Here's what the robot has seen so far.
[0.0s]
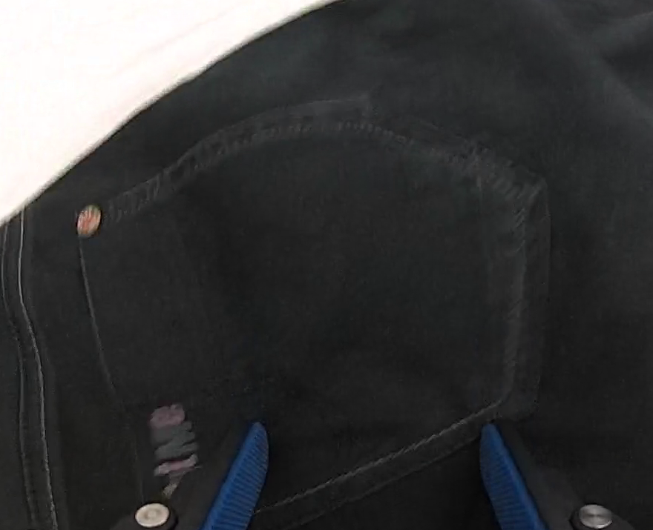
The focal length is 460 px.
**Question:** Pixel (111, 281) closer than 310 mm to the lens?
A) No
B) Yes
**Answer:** B

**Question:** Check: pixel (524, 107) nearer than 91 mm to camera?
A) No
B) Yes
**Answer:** A

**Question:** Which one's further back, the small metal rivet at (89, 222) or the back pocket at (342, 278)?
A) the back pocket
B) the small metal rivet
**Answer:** B

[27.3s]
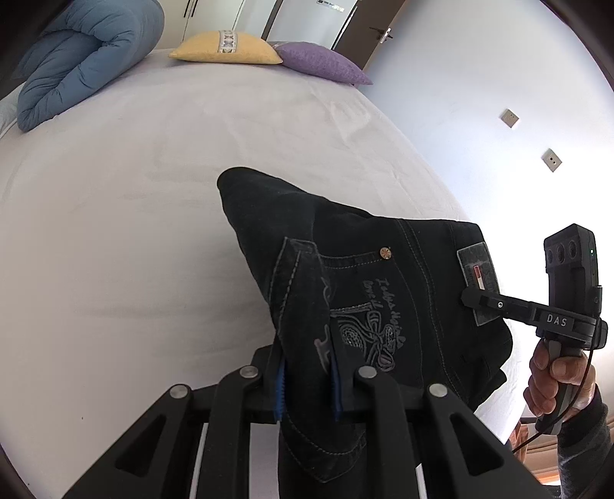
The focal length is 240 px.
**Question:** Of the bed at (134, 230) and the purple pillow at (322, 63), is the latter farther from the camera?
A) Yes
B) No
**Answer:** A

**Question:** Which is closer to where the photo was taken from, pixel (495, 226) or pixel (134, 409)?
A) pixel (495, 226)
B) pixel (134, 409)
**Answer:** B

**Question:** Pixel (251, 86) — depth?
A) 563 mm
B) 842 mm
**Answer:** A

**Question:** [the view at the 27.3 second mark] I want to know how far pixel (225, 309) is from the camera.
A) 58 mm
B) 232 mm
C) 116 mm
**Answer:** B

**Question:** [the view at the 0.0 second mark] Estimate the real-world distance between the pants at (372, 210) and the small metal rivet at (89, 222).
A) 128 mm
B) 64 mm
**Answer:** A

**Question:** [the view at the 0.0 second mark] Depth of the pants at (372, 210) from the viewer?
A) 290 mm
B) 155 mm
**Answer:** B

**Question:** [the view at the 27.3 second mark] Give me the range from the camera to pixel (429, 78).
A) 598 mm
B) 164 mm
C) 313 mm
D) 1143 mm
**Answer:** D

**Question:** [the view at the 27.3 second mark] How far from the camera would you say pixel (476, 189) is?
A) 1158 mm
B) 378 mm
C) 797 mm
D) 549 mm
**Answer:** A

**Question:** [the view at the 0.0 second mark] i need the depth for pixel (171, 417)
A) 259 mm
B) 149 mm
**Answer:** B

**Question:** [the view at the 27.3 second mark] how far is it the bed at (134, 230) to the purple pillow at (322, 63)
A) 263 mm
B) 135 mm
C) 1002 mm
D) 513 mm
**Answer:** C

